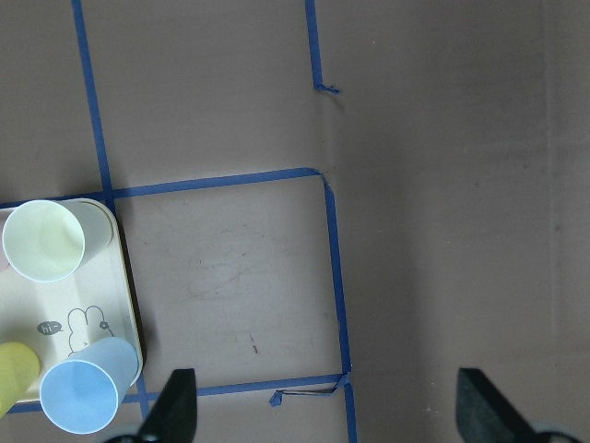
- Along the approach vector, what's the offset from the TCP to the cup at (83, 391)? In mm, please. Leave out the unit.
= 283
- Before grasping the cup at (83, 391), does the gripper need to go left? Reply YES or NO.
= YES
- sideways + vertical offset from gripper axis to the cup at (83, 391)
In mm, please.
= 246 left and 158 down
